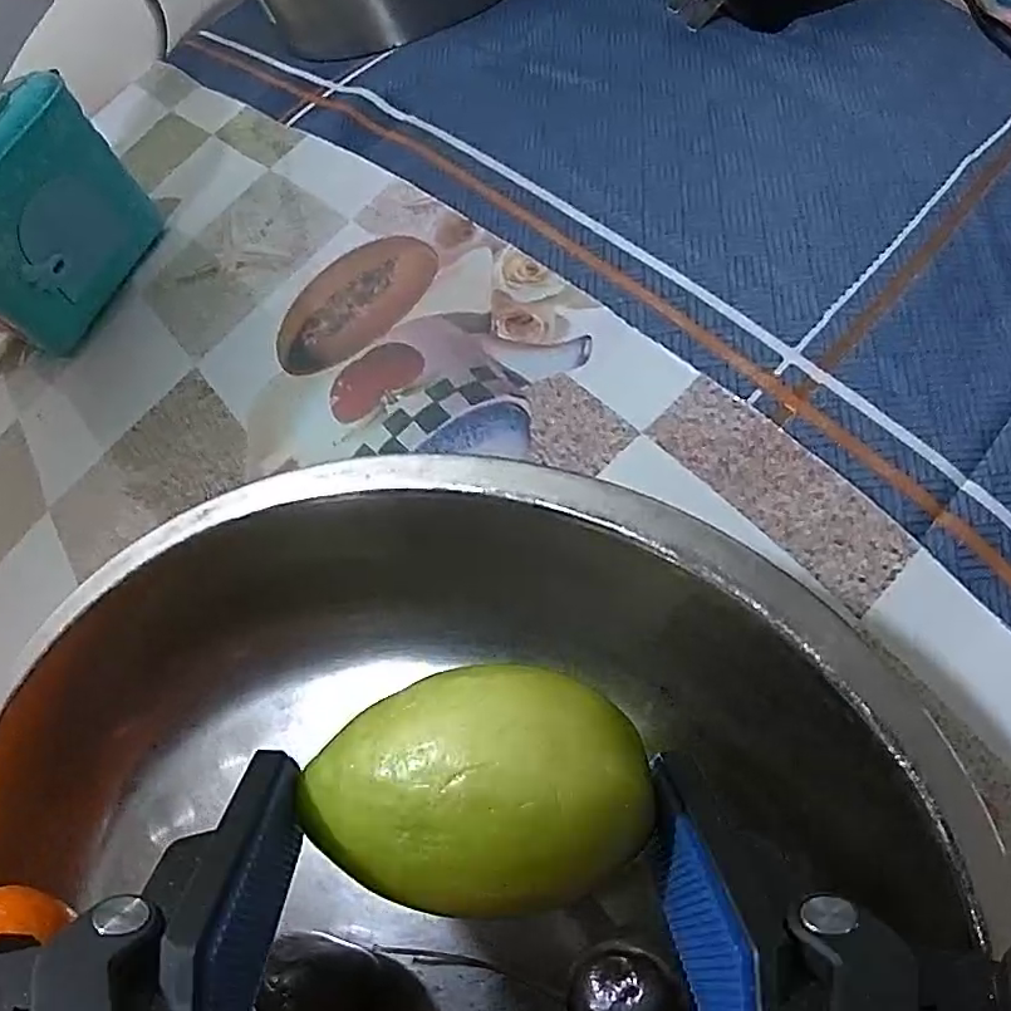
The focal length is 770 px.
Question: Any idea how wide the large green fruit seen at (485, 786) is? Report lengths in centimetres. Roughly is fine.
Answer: I'd estimate 4 centimetres.

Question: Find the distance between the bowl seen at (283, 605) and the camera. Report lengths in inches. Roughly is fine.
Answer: Somewhere near 6 inches.

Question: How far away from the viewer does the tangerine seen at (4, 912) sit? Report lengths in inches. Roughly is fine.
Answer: It's roughly 5 inches from the lens.

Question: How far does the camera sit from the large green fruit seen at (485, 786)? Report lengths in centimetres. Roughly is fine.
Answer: Approximately 10 centimetres.

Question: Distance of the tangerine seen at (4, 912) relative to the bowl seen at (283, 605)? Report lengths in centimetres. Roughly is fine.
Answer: My estimate is 9 centimetres.

